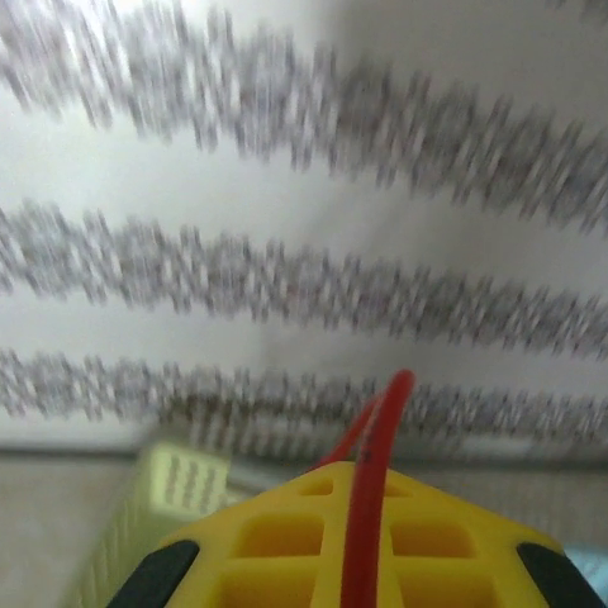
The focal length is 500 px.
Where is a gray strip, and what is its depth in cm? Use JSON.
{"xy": [142, 63], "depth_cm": 27.0}
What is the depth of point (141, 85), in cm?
27.7
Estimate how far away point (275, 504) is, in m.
0.074
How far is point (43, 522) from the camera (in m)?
0.390
